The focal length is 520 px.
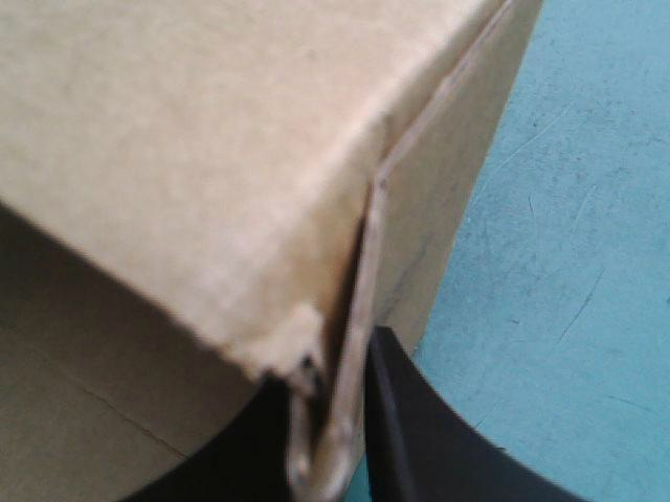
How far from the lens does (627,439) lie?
21.7cm

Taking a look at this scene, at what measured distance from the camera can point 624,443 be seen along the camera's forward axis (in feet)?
0.71

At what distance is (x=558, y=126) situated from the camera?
0.986 ft

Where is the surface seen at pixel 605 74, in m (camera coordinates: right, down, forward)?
(0.166, -0.093, 0.319)

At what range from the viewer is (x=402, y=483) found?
0.06 m

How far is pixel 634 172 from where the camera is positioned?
0.928 feet

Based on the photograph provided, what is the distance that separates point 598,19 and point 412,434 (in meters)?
0.35

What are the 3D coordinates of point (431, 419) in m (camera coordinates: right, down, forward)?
(0.015, 0.030, 0.079)

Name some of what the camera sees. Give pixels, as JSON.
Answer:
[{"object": "thin side wall", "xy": [351, 346]}]

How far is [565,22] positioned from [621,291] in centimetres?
19.0

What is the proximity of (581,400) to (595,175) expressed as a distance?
12.3 centimetres

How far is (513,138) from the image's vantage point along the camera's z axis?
0.30m

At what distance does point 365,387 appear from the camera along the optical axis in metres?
0.10

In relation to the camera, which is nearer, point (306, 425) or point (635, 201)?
point (306, 425)

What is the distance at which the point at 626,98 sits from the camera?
308 mm

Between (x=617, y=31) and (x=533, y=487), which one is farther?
(x=617, y=31)

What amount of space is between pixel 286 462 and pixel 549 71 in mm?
316

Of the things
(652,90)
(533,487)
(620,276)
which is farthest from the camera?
(652,90)
